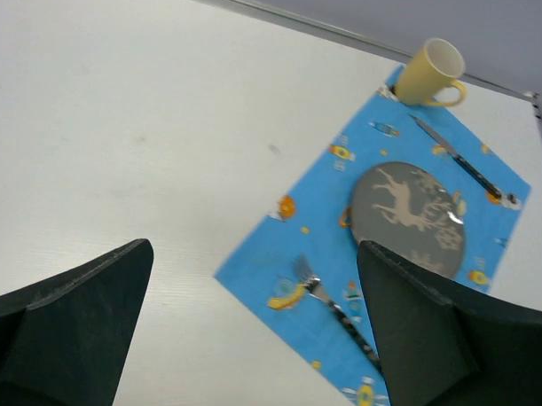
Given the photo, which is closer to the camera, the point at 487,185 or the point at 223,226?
the point at 223,226

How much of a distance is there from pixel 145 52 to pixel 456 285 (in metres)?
0.558

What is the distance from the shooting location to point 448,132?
0.667m

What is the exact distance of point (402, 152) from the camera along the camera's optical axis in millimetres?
611

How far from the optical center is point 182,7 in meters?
0.579

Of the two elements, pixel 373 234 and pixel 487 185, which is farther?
pixel 487 185

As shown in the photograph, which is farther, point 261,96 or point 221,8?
point 221,8

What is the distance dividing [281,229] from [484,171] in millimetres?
438

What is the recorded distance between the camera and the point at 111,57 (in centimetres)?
50.8

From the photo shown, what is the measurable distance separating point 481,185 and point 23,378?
2.390 ft

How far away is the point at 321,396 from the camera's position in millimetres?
432

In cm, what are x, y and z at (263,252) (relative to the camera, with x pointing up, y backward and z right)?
(-6.8, -47.6, -1.0)

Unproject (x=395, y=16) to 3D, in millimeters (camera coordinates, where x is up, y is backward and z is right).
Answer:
(348, -646, 231)

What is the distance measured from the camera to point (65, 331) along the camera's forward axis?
8.5 cm

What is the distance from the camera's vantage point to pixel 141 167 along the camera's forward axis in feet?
1.526

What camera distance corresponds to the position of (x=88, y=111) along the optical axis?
1.541 feet

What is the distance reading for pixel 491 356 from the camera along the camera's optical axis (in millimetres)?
61

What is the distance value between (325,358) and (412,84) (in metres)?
0.480

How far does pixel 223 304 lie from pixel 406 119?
471 millimetres

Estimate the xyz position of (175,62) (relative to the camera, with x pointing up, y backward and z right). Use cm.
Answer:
(21.9, -53.8, -14.9)

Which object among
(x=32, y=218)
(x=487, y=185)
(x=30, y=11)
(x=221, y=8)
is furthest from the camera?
(x=487, y=185)

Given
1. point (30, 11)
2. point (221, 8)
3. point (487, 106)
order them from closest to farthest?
point (30, 11)
point (221, 8)
point (487, 106)

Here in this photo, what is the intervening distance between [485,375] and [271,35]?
2.120ft
